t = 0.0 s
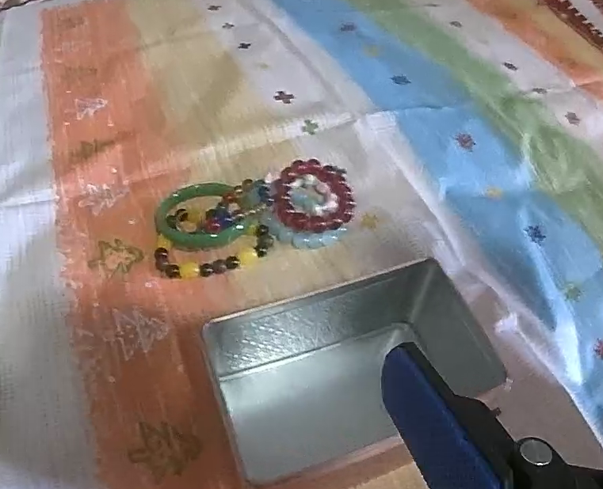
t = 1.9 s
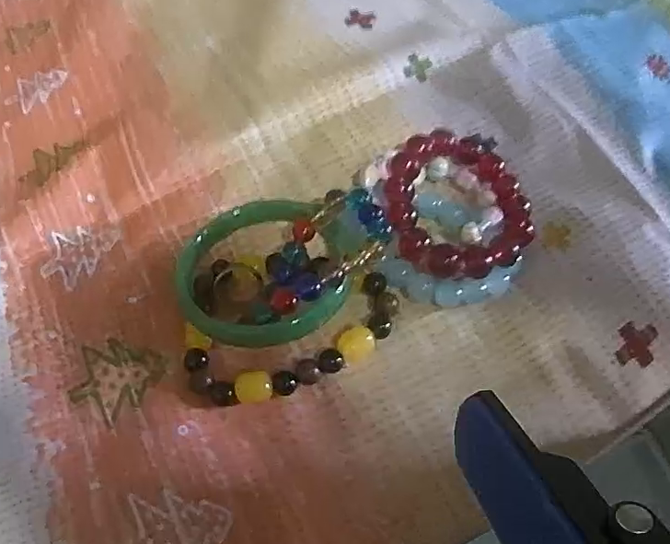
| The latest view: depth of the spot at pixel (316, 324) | 7.9 inches |
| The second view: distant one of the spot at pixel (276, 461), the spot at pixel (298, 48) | the spot at pixel (298, 48) |
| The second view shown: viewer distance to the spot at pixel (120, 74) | 11.6 inches |
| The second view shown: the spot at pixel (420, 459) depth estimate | 7.6 inches |
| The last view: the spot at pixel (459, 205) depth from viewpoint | 9.4 inches |
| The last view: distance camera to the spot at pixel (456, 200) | 9.5 inches |
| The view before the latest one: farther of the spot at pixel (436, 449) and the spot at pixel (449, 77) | the spot at pixel (449, 77) |
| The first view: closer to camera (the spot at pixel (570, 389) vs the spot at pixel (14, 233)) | the spot at pixel (570, 389) |
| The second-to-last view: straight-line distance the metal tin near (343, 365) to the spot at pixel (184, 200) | 7.0 inches |
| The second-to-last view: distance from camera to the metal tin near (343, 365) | 11.7 inches |
